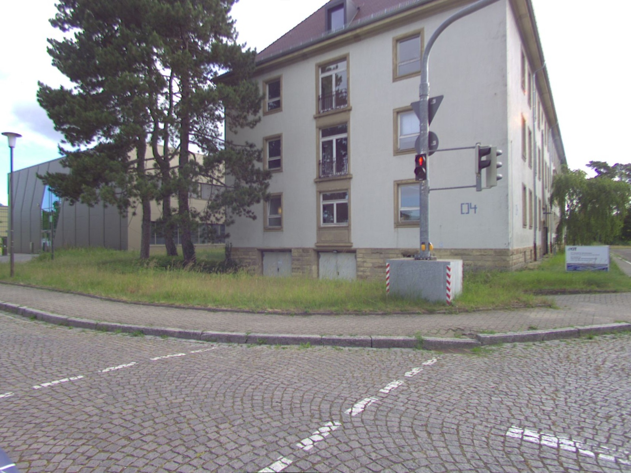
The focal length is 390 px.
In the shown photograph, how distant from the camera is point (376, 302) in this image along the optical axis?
28.2ft

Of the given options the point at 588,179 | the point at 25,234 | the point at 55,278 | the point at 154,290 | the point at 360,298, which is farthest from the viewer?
the point at 25,234

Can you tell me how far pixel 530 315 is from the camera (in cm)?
802

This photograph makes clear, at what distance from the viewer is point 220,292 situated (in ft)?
30.8

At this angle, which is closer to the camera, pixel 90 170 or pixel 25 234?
pixel 90 170

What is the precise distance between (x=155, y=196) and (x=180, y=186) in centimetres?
114

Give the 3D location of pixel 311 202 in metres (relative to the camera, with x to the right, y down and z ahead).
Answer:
(-0.27, -1.87, 22.18)

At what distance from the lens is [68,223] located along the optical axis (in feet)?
125

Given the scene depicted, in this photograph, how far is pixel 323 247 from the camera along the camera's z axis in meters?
21.7

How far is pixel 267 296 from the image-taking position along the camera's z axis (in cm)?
926

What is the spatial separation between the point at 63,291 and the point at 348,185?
14107mm

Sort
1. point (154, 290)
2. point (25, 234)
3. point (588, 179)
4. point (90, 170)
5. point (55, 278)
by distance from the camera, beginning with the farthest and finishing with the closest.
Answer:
point (25, 234) → point (588, 179) → point (90, 170) → point (55, 278) → point (154, 290)

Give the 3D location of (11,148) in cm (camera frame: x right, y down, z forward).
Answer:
(-1149, -323, 1405)

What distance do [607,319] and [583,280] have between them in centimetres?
621

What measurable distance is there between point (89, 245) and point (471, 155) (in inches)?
1338

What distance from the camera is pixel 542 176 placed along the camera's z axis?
3069 centimetres

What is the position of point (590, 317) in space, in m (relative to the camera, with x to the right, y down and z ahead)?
(5.21, 1.50, 7.87)

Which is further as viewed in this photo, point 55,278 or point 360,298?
point 55,278

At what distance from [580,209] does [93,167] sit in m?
34.5

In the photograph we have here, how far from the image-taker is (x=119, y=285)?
1102cm

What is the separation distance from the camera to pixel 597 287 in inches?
494

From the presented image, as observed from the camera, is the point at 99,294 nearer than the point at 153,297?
No

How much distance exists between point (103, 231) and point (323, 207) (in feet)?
76.8
